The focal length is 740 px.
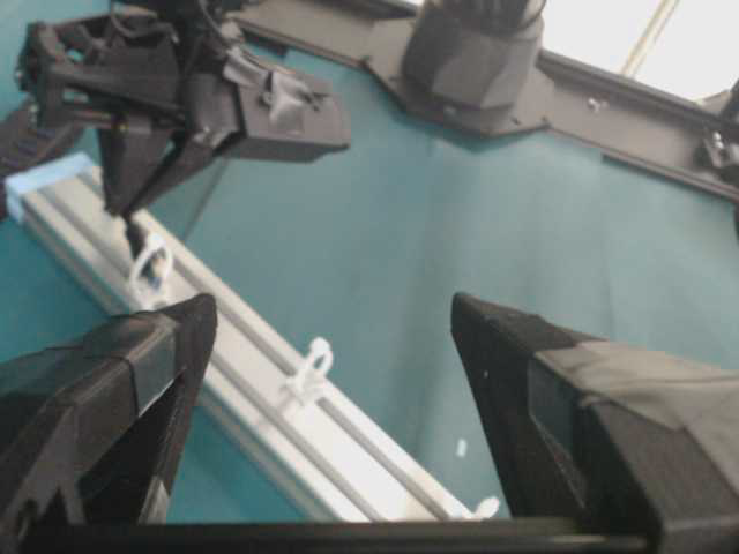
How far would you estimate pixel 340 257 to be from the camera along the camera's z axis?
0.548 metres

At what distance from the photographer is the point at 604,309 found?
0.583 meters

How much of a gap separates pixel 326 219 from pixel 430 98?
20.5cm

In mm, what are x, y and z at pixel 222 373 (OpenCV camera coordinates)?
(-76, 58, 423)

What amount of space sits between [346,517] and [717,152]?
2.114 ft

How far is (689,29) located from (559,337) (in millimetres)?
1433

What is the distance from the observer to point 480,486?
44.9 centimetres

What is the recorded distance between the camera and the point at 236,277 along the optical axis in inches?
20.04

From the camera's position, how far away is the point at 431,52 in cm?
69.1

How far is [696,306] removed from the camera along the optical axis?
61.6 centimetres

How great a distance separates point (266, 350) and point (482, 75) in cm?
37.5

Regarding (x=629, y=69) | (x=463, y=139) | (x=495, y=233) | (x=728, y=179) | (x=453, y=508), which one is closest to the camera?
(x=453, y=508)

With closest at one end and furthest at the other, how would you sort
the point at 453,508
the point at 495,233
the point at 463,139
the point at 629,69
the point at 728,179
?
the point at 453,508 → the point at 495,233 → the point at 463,139 → the point at 728,179 → the point at 629,69

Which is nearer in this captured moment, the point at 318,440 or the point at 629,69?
the point at 318,440

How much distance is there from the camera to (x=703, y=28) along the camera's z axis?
4.405 ft

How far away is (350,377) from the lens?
1.568 feet

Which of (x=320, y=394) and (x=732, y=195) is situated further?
(x=732, y=195)

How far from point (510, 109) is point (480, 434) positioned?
372 mm

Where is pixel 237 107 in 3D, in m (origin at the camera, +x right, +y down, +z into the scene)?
(-0.060, -0.084, 0.375)

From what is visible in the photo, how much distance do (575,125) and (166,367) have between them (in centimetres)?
71.6

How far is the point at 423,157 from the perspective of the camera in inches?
26.01

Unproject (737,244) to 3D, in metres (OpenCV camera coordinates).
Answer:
(0.365, -0.026, 0.699)

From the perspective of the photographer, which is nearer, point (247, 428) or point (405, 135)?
point (247, 428)
